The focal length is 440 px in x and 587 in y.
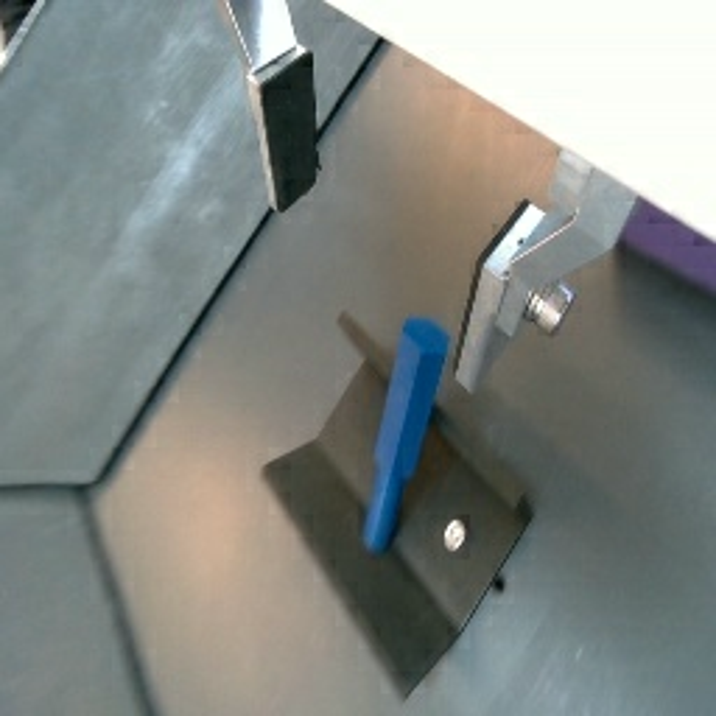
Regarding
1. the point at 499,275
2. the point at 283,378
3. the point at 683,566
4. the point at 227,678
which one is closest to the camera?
the point at 499,275

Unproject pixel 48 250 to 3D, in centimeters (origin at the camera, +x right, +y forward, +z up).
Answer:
(-24.0, 34.5, 6.4)

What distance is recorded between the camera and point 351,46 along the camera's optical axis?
363 millimetres

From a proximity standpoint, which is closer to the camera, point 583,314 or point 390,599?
point 390,599

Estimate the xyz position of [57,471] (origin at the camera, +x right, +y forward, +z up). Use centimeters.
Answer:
(-24.2, 35.7, -7.1)

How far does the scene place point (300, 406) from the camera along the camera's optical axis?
0.30 metres

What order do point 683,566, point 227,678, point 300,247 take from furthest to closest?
point 300,247 > point 227,678 > point 683,566

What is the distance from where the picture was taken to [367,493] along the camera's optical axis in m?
0.26

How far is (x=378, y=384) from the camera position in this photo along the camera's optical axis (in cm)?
27.3

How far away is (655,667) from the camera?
0.608 ft

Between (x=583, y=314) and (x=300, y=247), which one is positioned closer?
(x=583, y=314)

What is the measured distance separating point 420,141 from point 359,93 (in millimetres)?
78

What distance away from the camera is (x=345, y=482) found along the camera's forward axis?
0.26 m

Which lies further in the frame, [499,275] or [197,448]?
[197,448]

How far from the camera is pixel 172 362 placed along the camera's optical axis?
37.4 cm

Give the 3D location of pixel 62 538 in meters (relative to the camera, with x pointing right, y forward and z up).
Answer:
(-0.229, 0.345, -0.108)

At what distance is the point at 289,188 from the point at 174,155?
244 millimetres

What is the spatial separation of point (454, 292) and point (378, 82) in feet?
0.55

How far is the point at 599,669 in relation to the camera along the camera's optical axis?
193mm

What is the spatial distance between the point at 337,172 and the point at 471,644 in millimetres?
268

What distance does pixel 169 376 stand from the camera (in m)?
0.37

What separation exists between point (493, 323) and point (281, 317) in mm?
238

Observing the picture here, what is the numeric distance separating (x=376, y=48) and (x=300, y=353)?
21.4 cm
